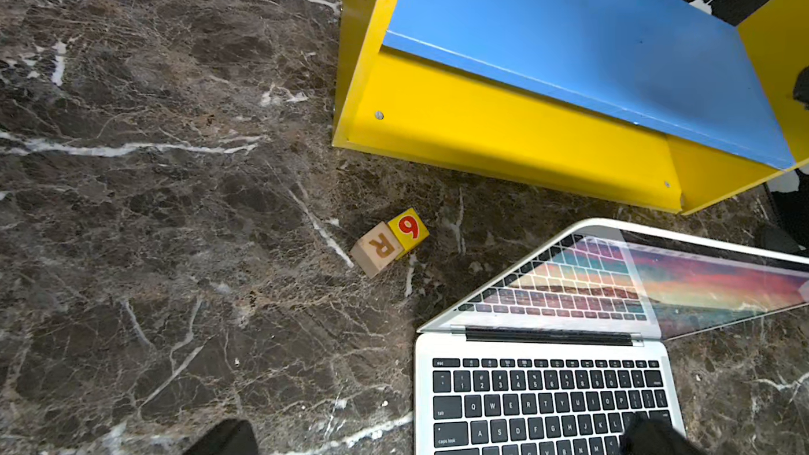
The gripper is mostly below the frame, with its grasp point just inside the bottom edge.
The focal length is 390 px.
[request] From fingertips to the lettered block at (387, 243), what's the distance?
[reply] Approximately 23.9 centimetres
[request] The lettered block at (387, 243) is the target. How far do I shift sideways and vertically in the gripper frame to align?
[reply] 4.4 centimetres to the left, 8.0 centimetres down
